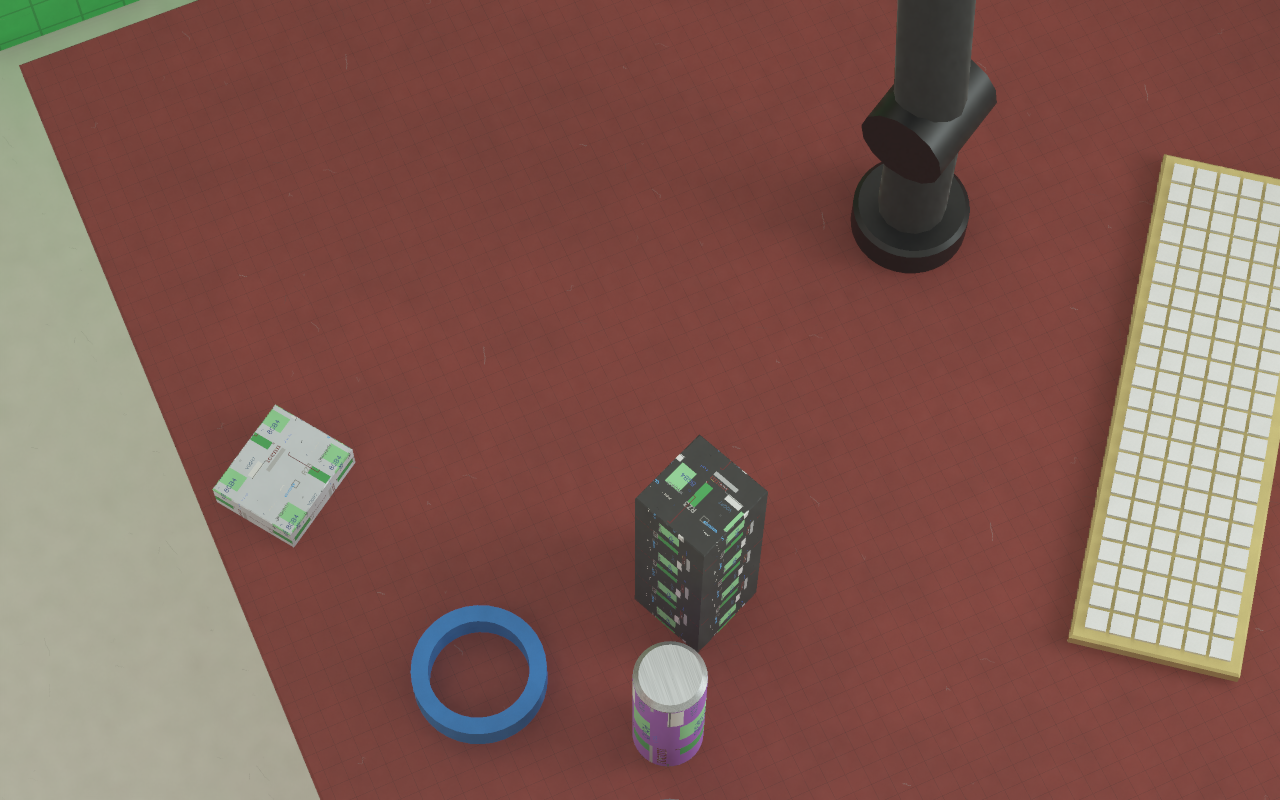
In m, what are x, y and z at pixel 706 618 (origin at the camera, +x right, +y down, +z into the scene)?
(0.049, 0.161, 2.003)

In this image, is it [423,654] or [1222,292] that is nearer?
[423,654]

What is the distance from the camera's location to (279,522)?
6.793 feet

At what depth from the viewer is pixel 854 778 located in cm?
201.5

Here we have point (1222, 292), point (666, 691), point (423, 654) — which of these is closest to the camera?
point (666, 691)

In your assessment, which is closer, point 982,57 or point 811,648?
point 811,648

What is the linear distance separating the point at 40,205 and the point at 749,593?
4.443ft

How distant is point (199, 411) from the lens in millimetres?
2139

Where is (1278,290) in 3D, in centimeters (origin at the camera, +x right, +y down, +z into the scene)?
(51.0, -8.8, 216.9)

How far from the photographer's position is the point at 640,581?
2.028 m

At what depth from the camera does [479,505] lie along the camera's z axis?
6.911 ft

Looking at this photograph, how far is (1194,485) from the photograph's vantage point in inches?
82.56

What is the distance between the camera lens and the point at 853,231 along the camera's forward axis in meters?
2.198

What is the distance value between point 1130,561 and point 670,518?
0.400 meters

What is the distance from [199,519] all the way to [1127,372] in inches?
46.85

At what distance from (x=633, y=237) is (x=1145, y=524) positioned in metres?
0.471

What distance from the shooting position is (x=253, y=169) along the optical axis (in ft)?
7.323
